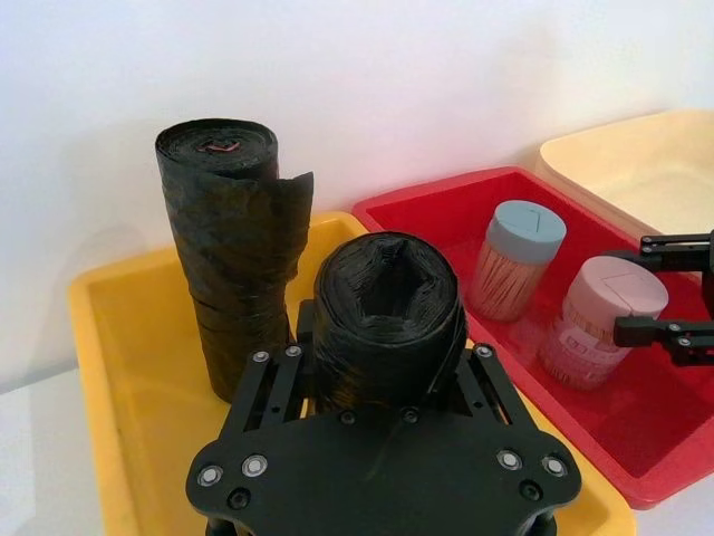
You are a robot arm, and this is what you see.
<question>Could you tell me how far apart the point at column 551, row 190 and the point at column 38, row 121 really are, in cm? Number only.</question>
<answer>36.2</answer>
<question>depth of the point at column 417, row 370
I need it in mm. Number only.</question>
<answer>126</answer>
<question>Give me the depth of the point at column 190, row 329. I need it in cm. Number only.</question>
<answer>29.2</answer>
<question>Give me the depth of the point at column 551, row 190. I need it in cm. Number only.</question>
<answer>37.7</answer>
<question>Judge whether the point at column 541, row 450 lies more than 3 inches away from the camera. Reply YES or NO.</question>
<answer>YES</answer>
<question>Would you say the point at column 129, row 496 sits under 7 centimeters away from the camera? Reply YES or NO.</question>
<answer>NO</answer>
